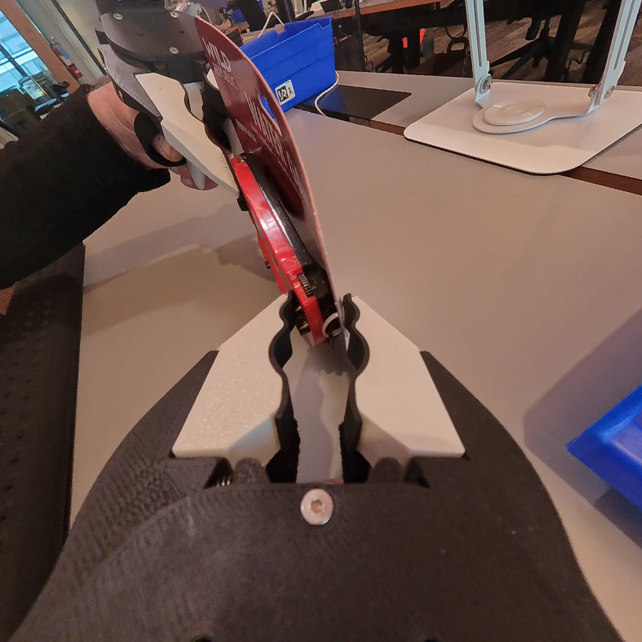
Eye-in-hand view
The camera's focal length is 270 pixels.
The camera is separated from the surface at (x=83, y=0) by 4.11 metres.
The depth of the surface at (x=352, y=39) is 2.08 metres.
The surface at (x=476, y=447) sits 0.06 metres from the camera.
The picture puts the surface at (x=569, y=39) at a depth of 1.31 metres.
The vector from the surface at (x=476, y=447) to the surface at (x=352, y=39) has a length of 2.99 metres.
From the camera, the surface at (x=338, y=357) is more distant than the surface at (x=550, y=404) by 0.06 metres.
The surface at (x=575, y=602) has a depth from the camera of 0.04 metres.
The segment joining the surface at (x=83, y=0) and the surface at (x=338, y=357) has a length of 7.25 metres.
